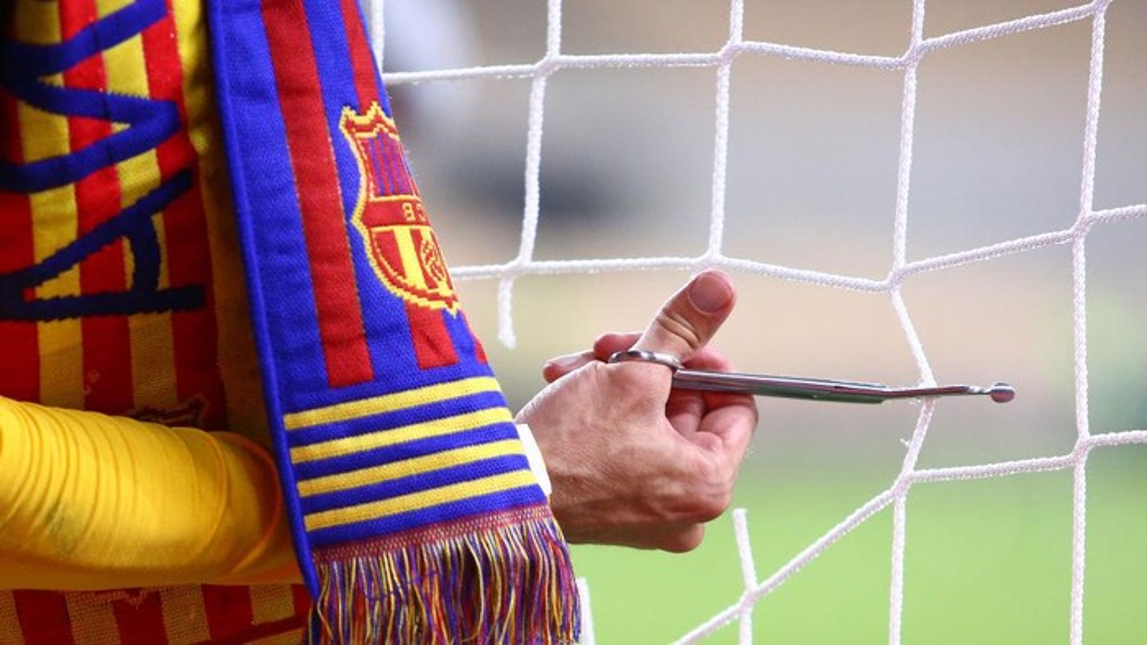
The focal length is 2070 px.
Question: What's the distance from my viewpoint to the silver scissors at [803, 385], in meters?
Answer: Estimated at 0.902 m.

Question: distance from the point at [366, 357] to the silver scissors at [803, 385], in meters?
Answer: Roughly 0.226 m.

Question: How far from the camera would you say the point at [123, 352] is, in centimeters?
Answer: Somewhere near 77.2 cm.

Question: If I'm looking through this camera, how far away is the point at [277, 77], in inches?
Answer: It's about 30.5 in away.

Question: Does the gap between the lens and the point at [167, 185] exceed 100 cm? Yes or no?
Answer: No.

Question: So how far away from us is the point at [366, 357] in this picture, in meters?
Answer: Roughly 0.763 m.

